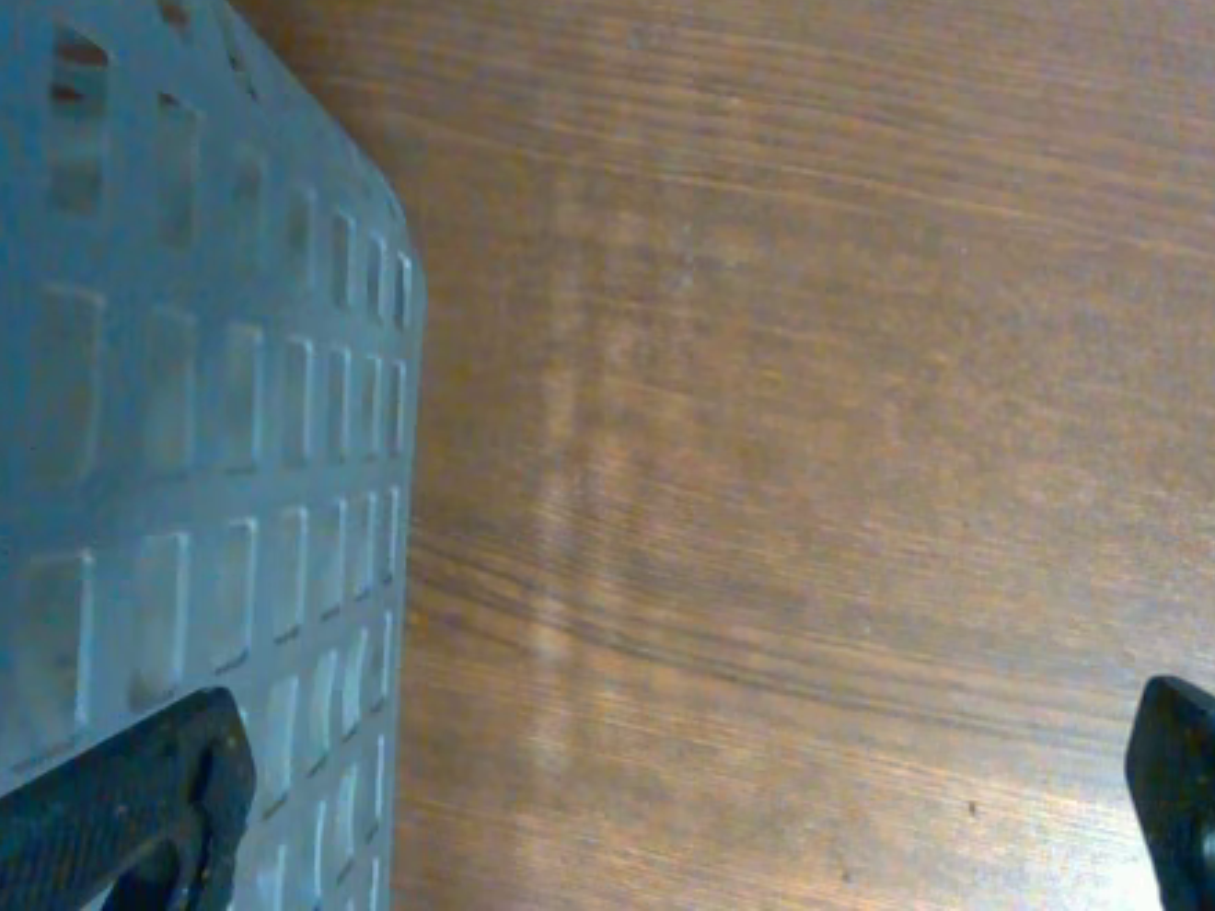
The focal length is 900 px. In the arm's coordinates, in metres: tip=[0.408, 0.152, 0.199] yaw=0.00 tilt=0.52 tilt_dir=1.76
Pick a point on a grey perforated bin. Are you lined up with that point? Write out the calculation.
Grey perforated bin: pixel (120, 280)
Spot straight below the gripper: (759, 548)
Offset right in the picture ~ -0.088 m
Offset up in the picture ~ 0.054 m
Picture right, in the arm's axes = (cos(yaw), sin(yaw)) = (cos(0.00), sin(0.00)) = (1.000, 0.000)
Picture up, in the arm's axes = (-sin(yaw), cos(yaw)) = (0.000, 1.000)
Move = offset right * picture right + offset up * picture up = -0.088 * (1.000, 0.000) + 0.054 * (0.000, 1.000) = (-0.088, 0.054) m
Target = tip + move = (0.408, 0.152) + (-0.088, 0.054) = (0.320, 0.206) m
Distance to move = sqrt((-0.088)**2 + 0.054**2) = 0.103 m
Lined up (within 0.02 m)? 0.103 >= 0.02, so no
